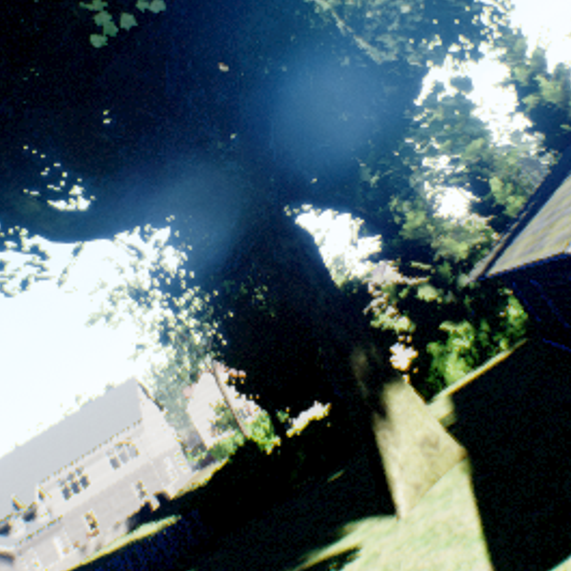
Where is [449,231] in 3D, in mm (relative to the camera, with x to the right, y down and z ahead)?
(8320, -2988, 35644)

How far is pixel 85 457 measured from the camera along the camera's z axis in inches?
2587

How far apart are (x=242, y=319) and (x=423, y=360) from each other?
11.8 meters

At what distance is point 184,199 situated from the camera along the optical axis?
46.9 feet

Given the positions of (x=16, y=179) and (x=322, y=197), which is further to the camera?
(x=322, y=197)

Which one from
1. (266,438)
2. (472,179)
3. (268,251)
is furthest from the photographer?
(266,438)

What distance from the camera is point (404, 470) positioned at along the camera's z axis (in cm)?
1836

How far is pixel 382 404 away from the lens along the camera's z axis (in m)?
19.0

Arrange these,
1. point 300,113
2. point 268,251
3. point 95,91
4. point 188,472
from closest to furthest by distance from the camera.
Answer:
point 95,91 < point 300,113 < point 268,251 < point 188,472

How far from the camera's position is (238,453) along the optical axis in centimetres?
4601

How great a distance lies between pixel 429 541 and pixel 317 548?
564 cm

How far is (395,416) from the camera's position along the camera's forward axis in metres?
19.0

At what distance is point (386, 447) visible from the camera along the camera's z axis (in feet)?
61.0

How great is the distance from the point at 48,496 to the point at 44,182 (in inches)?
1927

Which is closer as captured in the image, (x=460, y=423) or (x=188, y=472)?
(x=460, y=423)

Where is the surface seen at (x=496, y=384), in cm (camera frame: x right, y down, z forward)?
(764, 335, 2649)

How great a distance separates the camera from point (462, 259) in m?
35.8

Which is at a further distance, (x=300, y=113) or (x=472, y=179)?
(x=472, y=179)

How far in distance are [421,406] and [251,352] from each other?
73.3 feet

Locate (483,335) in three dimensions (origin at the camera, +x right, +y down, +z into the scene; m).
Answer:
(9.18, 2.01, 33.44)

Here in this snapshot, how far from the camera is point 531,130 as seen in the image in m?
37.5

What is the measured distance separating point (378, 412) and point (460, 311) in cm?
1685

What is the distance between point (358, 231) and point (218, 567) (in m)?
14.0
